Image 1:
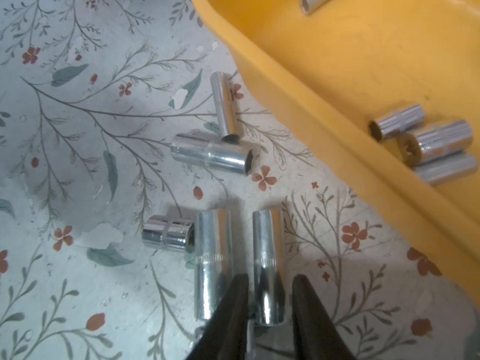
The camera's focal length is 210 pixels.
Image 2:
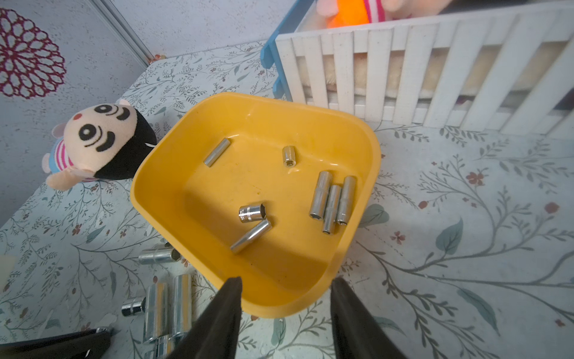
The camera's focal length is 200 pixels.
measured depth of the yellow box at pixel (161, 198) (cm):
24.7
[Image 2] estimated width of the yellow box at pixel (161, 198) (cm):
17.0
